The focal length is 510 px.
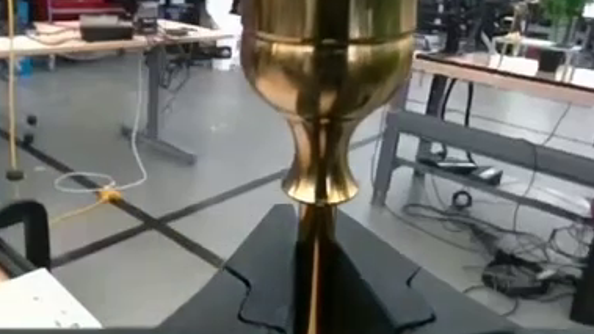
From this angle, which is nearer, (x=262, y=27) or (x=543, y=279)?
(x=262, y=27)

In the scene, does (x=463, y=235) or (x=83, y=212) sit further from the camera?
(x=463, y=235)

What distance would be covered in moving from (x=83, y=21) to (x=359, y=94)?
8.886 ft

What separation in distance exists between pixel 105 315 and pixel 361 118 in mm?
1843

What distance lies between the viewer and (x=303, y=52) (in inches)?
3.08

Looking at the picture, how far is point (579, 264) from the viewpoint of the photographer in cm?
236.3

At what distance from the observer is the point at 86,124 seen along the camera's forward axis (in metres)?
3.336

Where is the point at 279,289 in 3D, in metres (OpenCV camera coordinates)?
(-0.002, 0.016, 0.069)

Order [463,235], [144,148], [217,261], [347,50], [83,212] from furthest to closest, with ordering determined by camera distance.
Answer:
1. [144,148]
2. [463,235]
3. [83,212]
4. [217,261]
5. [347,50]

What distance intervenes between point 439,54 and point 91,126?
227.2cm

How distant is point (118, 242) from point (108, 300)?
380mm

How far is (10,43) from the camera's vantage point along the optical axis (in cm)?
193.4

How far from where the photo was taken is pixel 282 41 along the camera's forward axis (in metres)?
0.079

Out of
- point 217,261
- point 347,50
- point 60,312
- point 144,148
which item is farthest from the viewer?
point 144,148

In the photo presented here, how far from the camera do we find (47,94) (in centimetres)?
384.6

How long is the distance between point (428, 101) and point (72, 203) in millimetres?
1929

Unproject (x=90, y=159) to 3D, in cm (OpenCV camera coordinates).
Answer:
(-120.6, -4.5, 284.9)

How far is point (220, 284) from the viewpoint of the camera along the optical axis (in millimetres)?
70

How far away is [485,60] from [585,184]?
2.288ft

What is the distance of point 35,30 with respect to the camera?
2.308 metres

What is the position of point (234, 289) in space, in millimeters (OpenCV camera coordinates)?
(-9, 16, 68)

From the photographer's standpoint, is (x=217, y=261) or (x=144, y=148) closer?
(x=217, y=261)

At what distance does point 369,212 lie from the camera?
271.4 cm
